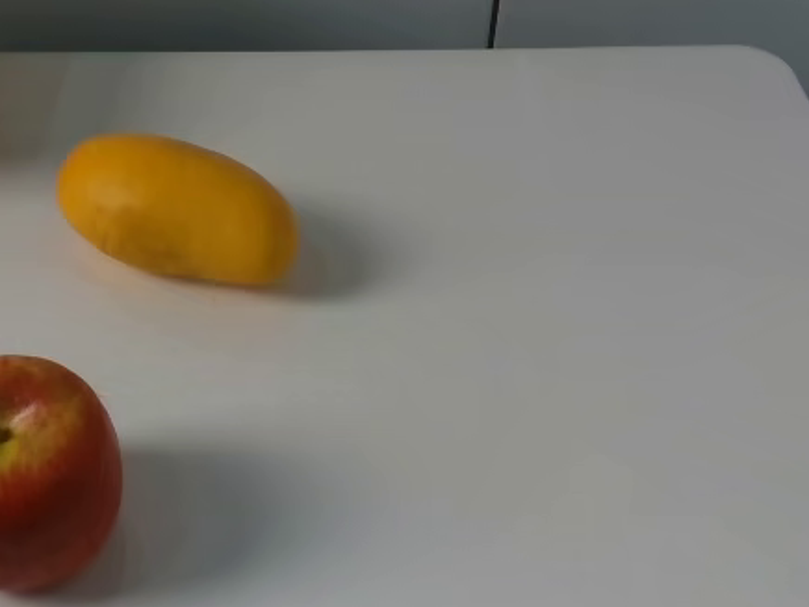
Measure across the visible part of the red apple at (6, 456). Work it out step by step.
Actual span: about 8.2 cm
Edge pixels: (6, 355), (6, 589)
Apparent span = 589 - 355 = 234 px
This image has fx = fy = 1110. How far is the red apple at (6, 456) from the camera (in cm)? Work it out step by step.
Distance = focal length * actual span / apparent span = 1110 * 8.2 / 234 = 38.9 cm
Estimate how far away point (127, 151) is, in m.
0.503
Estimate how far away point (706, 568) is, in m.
0.427
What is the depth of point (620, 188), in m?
0.578
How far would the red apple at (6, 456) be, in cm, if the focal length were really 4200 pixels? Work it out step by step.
Distance = focal length * actual span / apparent span = 4200 * 8.2 / 234 = 147.2 cm
